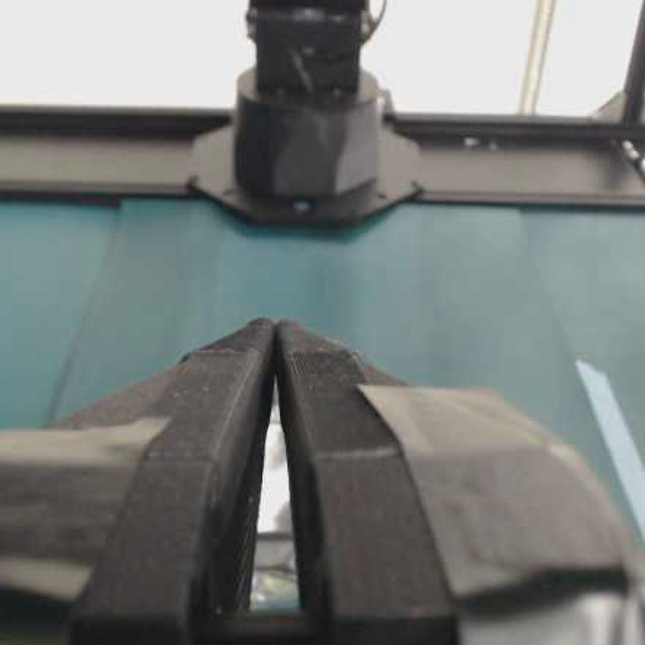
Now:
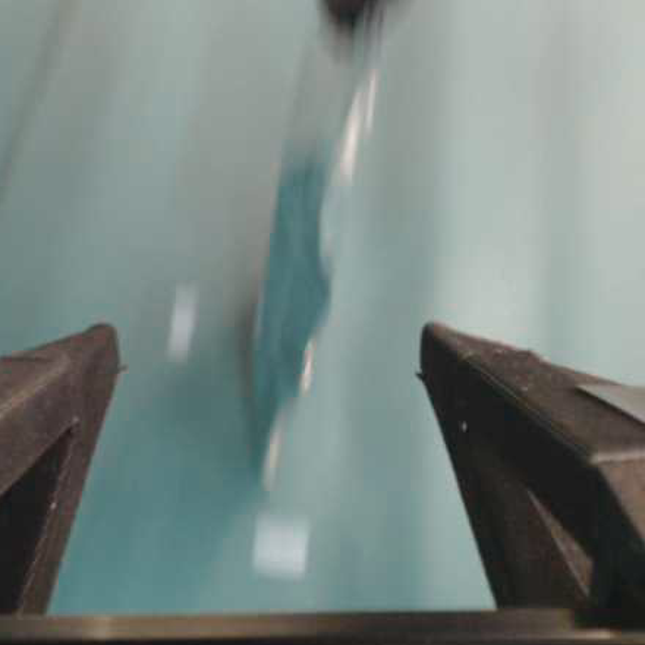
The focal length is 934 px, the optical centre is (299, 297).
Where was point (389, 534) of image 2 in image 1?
out of view
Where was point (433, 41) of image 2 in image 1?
[348, 320]
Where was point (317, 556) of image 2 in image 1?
out of view
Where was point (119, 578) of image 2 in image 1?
out of view
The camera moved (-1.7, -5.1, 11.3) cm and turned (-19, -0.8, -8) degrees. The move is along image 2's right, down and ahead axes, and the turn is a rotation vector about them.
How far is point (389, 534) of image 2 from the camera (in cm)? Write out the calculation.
In image 1: out of view, so can't triangulate
Depth ≈ 32.4 cm
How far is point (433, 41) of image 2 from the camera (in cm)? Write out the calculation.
In image 1: (348, 320)
Lens distortion: small
Corrected for the turn = (348, 320) rotated by (19, 0.8, 8) degrees = (382, 10)
Parallax in x = 382 - 433 = -51 px
Pixels from centre = 382 - 299 = 83 px
Depth = (focal length · move right - pixels from centre · move ahead) / parallax = (934 · (-1.7) - 83 · 11.3) / (-51) = (-1587.8 - 937.9) / (-51) = -2525.7 / (-51) = 49.5 cm
